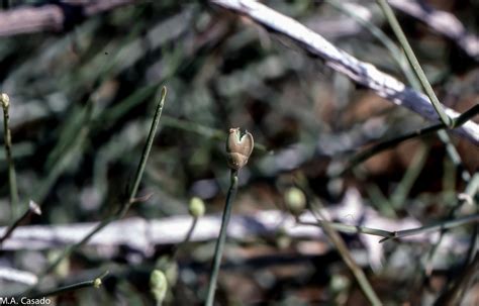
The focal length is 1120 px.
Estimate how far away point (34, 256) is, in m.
0.29
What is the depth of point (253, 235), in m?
0.27
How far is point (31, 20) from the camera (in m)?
0.24
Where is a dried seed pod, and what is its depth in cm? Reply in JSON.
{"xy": [238, 147], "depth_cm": 19.2}
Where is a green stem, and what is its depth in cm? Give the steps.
Pixel: (131, 194)
Opposite edges: (38, 279), (166, 89)
Span in the image = √((166 − 38)² + (279 − 89)²) = 229 px
Actual span ≈ 4.5 cm
Distance from the camera = focal length × actual span ÷ span in the image = 1120 × 4.5 ÷ 229 = 22.0 cm
